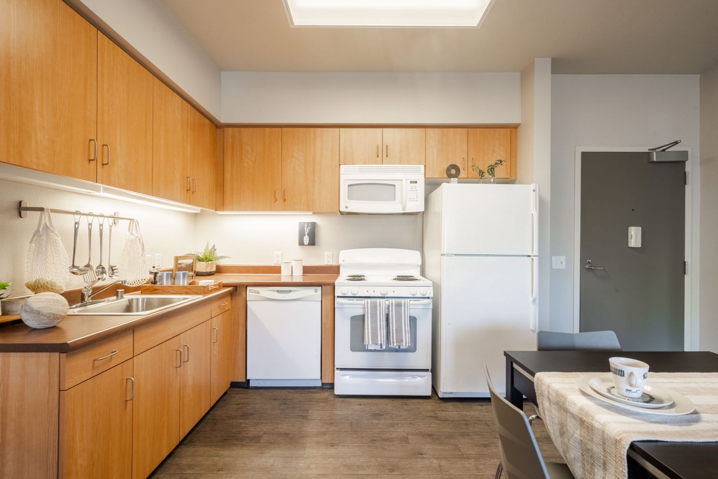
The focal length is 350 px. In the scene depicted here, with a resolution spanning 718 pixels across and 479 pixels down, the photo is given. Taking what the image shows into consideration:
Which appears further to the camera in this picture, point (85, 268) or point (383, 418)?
point (383, 418)

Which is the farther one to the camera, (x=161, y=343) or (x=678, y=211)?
(x=678, y=211)

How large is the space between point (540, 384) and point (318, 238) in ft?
8.43

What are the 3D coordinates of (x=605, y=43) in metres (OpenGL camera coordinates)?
(1.88, 1.49, -2.63)

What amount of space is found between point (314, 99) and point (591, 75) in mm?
2549

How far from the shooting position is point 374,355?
2711mm

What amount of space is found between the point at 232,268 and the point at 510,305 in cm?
252

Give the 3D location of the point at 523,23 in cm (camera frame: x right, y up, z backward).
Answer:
(113, 148, -238)

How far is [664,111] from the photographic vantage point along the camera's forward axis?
10.3 ft

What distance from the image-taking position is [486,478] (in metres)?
1.79

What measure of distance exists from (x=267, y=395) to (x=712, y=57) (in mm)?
4544

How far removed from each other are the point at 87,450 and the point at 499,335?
250cm

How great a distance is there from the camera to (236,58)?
9.47 ft

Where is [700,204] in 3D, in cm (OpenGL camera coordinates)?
(302, 31, -305)

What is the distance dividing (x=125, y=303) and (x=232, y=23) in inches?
78.5

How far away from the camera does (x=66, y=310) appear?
4.69 ft

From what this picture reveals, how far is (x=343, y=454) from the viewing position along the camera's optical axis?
1.99 m

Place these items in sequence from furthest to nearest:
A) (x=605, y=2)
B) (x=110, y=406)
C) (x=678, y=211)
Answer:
(x=678, y=211) > (x=605, y=2) > (x=110, y=406)

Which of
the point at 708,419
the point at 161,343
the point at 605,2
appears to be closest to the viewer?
the point at 708,419

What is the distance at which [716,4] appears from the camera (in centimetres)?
221

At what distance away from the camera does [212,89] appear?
2.95 m

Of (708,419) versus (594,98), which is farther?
(594,98)

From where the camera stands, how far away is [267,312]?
2809mm
